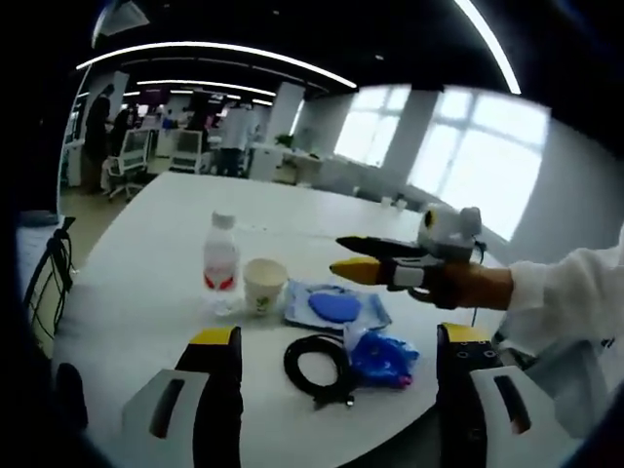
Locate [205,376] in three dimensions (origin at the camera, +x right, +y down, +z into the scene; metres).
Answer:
(-0.050, 0.053, 0.056)

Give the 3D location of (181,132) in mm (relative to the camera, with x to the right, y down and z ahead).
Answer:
(-1810, -1297, 1738)

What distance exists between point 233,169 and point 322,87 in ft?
11.90

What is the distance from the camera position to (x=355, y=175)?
2481 millimetres

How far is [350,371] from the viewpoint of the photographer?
262 millimetres

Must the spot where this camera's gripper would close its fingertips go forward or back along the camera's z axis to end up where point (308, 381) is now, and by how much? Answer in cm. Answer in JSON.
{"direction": "forward", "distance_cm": 11.2}

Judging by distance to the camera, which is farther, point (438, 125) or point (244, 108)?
point (438, 125)

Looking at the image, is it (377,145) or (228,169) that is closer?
(228,169)

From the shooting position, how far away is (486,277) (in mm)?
211

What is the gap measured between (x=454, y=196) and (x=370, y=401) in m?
2.66

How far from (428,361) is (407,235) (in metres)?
0.77

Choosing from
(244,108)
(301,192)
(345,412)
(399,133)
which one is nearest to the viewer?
(345,412)

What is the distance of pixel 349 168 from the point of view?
2.45 meters

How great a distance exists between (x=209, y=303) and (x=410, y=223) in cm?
125.6

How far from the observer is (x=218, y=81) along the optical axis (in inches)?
145.33

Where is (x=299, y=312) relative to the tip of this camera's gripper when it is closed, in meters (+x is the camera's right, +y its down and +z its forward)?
(-0.056, 0.081, 0.232)

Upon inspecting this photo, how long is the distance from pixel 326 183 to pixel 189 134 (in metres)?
1.84

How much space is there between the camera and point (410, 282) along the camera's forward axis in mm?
211

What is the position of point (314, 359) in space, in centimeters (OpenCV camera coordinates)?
(-2.8, 18.6, 28.4)

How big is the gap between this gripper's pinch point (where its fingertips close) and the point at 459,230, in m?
0.19

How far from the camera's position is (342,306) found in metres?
0.40

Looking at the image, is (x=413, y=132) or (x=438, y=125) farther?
(x=413, y=132)

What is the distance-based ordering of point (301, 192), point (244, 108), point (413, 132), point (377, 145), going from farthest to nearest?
point (377, 145) → point (413, 132) → point (244, 108) → point (301, 192)

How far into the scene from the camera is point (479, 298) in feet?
0.70

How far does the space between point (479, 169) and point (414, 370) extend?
260.6 cm

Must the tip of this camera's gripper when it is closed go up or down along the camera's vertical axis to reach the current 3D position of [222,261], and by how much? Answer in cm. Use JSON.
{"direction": "up", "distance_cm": 2.1}

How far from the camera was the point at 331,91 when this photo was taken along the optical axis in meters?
4.49
